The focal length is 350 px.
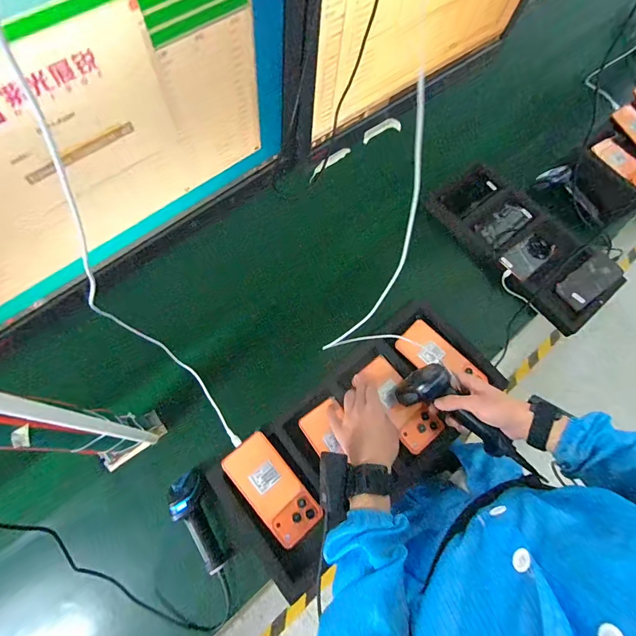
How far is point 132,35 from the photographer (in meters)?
0.201

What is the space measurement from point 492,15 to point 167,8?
42.8 centimetres

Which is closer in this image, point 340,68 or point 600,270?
point 340,68

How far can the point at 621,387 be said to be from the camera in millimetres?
1468

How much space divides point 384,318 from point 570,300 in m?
0.511

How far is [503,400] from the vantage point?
49.2 centimetres

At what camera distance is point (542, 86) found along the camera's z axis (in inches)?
37.09

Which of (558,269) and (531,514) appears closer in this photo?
(531,514)

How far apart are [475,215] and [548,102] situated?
0.402m

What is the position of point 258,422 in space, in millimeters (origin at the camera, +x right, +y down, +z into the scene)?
(-97, 171, 581)

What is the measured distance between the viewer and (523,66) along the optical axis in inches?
36.67

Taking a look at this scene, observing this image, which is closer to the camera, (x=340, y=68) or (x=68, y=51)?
(x=68, y=51)

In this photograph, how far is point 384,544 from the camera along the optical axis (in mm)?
393

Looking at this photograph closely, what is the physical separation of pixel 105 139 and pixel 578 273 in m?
0.992

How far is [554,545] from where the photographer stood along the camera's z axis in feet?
1.025

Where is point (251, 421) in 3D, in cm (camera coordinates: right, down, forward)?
(-10.8, 16.8, 57.8)

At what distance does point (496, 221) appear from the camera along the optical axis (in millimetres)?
896

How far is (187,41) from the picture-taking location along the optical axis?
0.223 meters

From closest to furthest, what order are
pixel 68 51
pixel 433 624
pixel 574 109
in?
pixel 68 51 < pixel 433 624 < pixel 574 109

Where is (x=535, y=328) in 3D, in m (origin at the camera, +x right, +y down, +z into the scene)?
(0.962, 0.047, 1.568)

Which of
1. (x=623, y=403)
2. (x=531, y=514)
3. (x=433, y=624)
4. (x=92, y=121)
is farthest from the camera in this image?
(x=623, y=403)

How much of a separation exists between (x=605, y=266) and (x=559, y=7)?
1.987 feet

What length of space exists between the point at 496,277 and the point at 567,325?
187 millimetres
